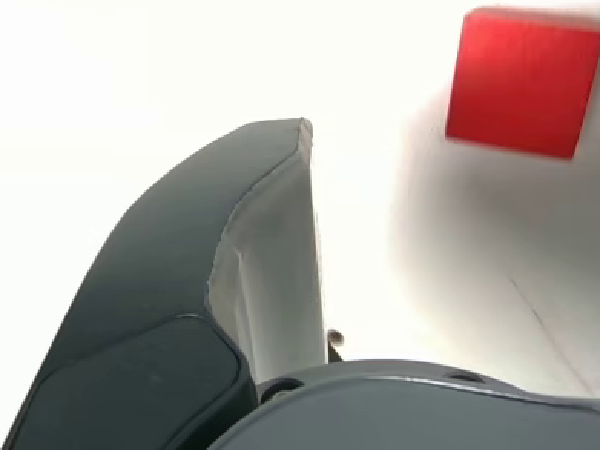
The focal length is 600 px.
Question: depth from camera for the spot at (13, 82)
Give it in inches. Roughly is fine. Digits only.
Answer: 12

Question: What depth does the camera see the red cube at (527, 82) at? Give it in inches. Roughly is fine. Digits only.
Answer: 7

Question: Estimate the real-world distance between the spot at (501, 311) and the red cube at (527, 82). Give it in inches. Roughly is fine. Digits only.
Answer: 4

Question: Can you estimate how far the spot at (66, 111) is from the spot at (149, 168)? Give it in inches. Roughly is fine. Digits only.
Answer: 2

